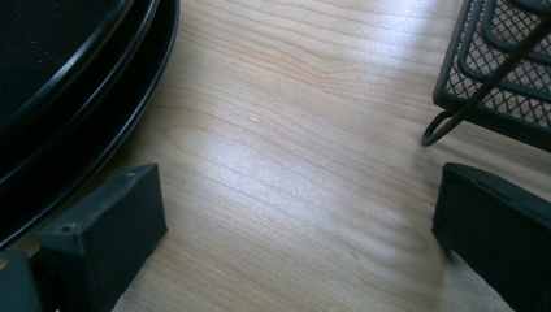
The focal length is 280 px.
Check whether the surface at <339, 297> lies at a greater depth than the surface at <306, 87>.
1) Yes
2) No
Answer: 2
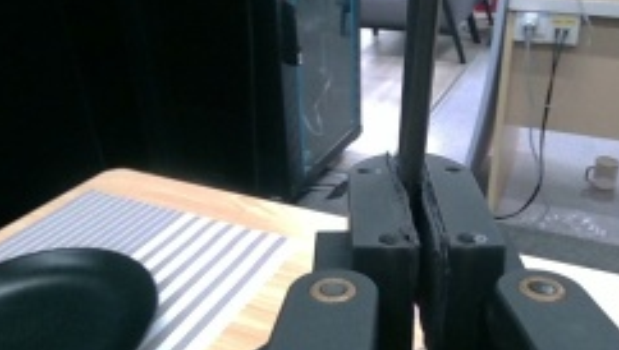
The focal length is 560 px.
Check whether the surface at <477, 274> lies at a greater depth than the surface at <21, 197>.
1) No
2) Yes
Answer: 1
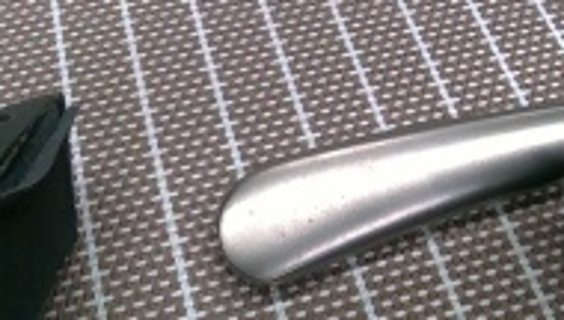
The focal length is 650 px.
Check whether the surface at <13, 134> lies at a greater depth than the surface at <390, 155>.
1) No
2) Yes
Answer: 1
